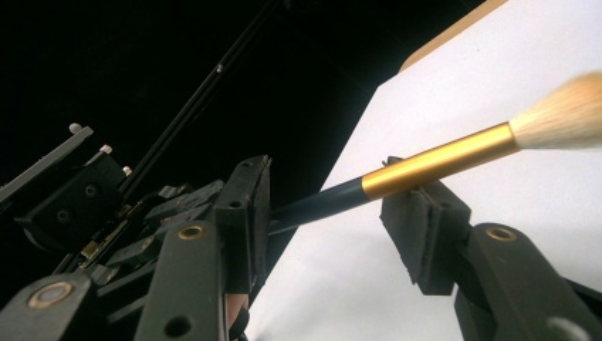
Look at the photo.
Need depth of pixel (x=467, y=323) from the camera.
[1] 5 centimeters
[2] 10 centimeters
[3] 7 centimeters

3

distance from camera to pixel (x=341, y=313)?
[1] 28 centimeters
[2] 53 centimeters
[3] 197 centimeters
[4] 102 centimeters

1

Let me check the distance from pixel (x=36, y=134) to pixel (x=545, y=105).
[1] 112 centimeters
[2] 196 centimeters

1

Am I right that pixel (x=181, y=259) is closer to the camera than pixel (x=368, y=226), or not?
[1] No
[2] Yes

2

